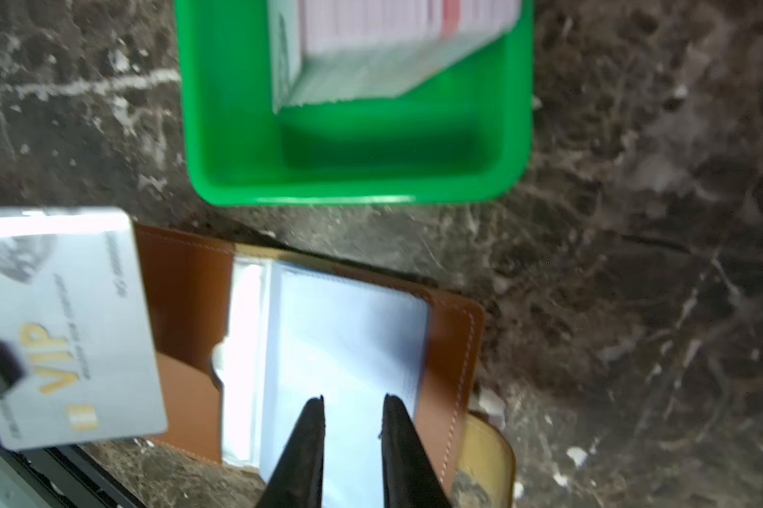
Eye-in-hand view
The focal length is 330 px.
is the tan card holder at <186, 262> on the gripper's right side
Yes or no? No.
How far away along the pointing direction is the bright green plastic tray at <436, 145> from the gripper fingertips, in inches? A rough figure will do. 2 inches.
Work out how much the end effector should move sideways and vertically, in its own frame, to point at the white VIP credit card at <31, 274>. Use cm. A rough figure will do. Left 9 centimetres and up 3 centimetres.
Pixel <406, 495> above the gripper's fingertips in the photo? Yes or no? No.
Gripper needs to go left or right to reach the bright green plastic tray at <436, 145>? Right.
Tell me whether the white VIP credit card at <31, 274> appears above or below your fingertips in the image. Above.
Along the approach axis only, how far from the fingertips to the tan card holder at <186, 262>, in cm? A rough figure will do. 6 centimetres.
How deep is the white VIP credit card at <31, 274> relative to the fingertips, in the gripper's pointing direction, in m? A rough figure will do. 0.02 metres.
